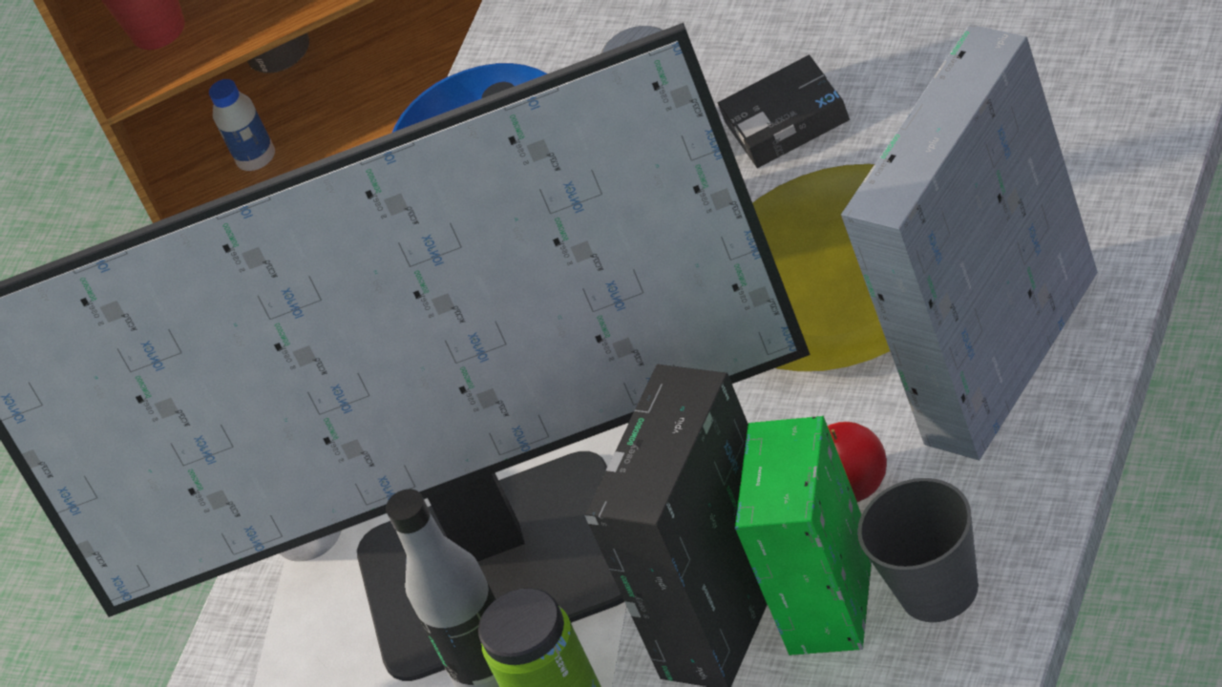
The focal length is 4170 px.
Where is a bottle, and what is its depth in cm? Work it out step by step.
Position in the image: (443, 590)
Opposite edges: (414, 606), (481, 572)
Span in the image = √((481 - 414)² + (606 - 572)²) = 75 px
Real span ≈ 5.8 cm
Depth = focal length · real span / span in the image = 4170 · 5.8 / 75 = 322.5 cm
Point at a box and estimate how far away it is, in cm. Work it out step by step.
Position in the image: (804, 535)
Opposite edges: (778, 420), (824, 652)
Span in the image = √((824 - 778)² + (652 - 420)²) = 237 px
Real span ≈ 19.1 cm
Depth = focal length · real span / span in the image = 4170 · 19.1 / 237 = 336.1 cm
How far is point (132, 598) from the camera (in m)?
3.32
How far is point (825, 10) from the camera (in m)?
3.73
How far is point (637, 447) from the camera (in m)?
3.15
